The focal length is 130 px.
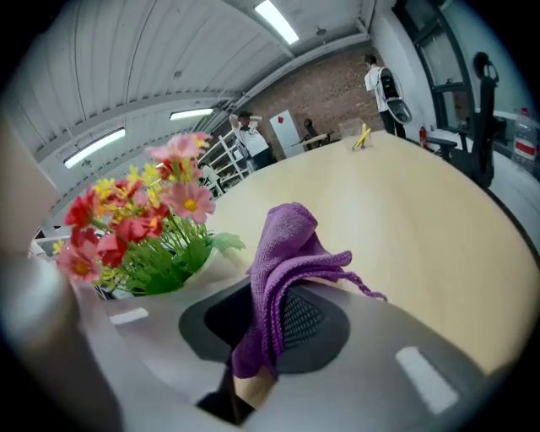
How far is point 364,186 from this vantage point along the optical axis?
0.754ft

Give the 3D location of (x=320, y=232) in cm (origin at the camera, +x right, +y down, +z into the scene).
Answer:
(8.9, 3.1, 20.0)

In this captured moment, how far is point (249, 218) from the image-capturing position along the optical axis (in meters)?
0.372

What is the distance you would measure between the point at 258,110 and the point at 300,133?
1626mm

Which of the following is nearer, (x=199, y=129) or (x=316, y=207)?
(x=316, y=207)

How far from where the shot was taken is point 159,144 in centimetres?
310.7

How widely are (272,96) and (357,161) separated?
4137 mm

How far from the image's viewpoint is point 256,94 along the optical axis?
3035 millimetres

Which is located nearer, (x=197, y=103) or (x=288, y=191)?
(x=288, y=191)

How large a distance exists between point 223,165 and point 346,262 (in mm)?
5365

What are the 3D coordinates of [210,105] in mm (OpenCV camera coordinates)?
(-1715, -3318, 3038)

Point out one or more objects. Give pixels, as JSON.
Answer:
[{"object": "purple cloth", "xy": [283, 271]}]

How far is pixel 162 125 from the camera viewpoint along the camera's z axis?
98.29 inches

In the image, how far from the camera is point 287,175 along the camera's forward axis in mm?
550

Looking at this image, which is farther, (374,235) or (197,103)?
(197,103)

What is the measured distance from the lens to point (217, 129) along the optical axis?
4220 millimetres

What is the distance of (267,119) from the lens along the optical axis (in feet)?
11.195

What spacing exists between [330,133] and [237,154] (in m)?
2.938
